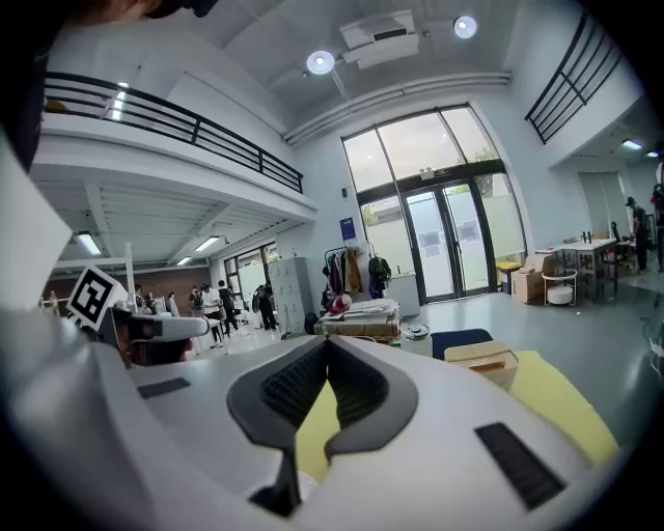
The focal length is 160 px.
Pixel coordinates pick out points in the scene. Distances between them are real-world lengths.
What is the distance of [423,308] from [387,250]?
144.4cm

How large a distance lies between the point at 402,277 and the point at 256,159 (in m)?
3.611

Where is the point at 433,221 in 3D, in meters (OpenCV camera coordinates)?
(2.169, -0.847, 2.924)

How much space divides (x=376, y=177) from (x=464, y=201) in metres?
2.035

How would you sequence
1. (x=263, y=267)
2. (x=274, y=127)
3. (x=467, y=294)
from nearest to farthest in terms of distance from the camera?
(x=467, y=294) → (x=274, y=127) → (x=263, y=267)

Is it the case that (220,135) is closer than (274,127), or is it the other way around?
(220,135)

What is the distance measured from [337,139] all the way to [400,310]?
4323 millimetres

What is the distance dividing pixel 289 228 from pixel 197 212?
7.351ft

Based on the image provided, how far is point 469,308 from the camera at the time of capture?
7.262 feet

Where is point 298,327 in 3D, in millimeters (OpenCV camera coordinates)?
(-779, 1590, 3581)

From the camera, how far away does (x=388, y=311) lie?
207.6cm

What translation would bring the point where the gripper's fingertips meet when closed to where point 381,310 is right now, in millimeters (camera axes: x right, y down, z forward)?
(714, 634, 1971)

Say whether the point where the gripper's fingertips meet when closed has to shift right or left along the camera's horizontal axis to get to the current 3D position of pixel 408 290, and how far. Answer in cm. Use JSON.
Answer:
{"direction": "right", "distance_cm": 145.2}

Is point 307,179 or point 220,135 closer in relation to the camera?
point 220,135

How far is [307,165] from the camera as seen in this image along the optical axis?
3.823 metres

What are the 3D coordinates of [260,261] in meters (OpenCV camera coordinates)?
(-2.305, 0.015, 4.944)

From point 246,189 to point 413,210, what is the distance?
3.218 m

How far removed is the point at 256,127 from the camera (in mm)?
2734

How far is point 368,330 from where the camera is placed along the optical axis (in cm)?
207.9

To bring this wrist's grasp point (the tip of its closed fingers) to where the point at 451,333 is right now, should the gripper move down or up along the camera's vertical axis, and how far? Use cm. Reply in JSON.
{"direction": "down", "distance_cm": 27.3}

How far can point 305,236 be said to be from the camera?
391.9cm

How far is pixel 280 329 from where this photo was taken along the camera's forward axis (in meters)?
3.772

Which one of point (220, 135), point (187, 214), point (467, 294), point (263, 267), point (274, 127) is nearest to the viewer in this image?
point (220, 135)

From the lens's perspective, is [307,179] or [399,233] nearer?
[399,233]

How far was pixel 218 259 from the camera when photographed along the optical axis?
17.550ft

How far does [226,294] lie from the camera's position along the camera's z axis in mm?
4443

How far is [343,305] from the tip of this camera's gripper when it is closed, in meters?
2.436
